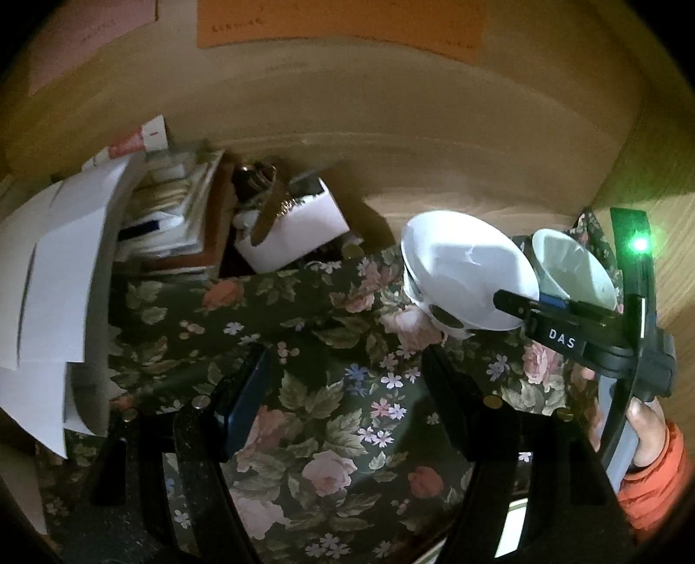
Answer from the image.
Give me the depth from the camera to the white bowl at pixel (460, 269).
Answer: 10.4 inches
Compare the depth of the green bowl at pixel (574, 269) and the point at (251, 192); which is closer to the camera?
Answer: the point at (251, 192)
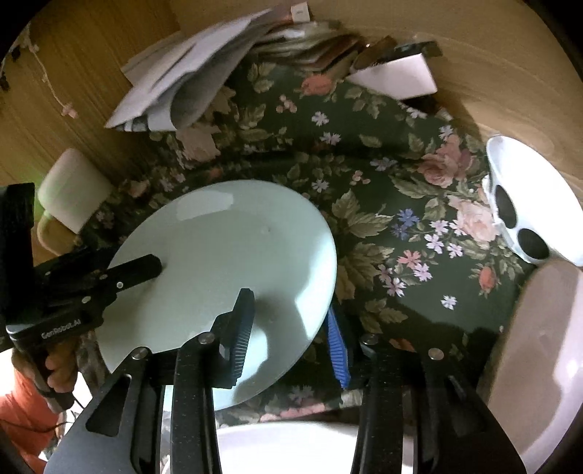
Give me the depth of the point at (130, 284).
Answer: 5.2 inches
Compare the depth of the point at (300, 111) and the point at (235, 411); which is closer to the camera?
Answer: the point at (235, 411)
